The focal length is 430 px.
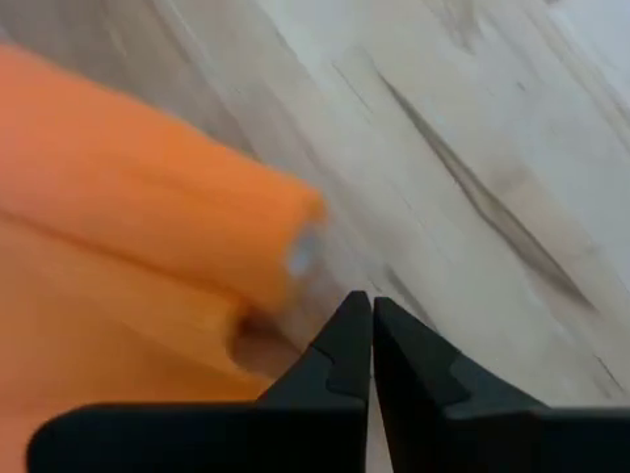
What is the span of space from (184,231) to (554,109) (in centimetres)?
12.8

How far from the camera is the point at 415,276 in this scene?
129 millimetres

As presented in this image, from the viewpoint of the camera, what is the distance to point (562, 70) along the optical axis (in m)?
0.146

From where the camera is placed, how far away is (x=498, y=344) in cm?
12.6

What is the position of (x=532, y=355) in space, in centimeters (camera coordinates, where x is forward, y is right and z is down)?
(12.5, 6.6, 3.6)

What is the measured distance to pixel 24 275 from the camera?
12.0 cm

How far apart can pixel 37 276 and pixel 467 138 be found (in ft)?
0.447

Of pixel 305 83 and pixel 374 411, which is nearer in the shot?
pixel 374 411

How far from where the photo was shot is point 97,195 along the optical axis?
10.6cm

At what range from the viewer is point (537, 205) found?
0.444ft

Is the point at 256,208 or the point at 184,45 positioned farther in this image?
the point at 184,45

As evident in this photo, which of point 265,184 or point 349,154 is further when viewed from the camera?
point 349,154

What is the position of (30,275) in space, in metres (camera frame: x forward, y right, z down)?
(0.120, -0.078, 0.011)

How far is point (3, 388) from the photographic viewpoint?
0.383ft

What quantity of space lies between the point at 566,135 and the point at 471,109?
0.111ft

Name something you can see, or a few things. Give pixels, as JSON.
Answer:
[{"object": "roll", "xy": [285, 243]}]

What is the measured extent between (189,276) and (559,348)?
11.1 centimetres

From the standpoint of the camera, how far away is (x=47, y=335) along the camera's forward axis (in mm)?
118
